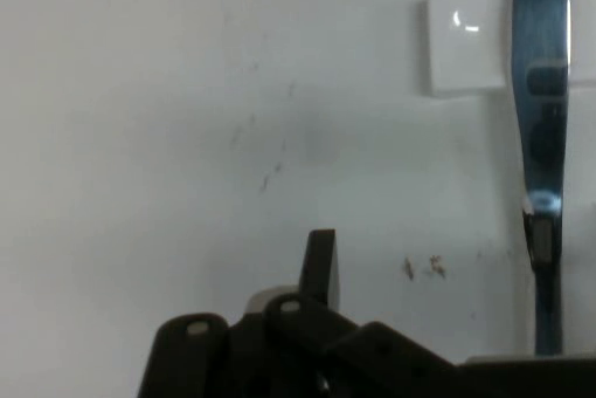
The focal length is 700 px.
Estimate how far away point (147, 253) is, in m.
0.252
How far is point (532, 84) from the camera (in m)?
0.206
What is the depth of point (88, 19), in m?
0.259
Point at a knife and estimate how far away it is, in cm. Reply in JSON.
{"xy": [540, 114], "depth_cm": 20.7}
